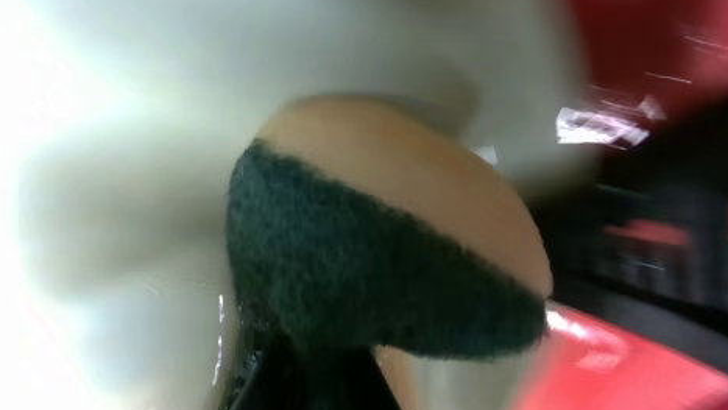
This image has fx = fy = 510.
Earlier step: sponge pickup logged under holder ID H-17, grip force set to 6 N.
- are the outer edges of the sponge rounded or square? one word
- Rounded
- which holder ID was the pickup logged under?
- H-17
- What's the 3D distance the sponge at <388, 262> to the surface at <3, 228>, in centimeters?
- 6.5 cm
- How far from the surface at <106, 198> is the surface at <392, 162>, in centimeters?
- 5.0 cm
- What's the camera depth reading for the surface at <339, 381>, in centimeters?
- 7.7 cm
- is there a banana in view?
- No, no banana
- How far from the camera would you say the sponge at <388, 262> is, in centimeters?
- 9.0 cm
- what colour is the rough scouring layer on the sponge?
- The scouring layer is dark green.
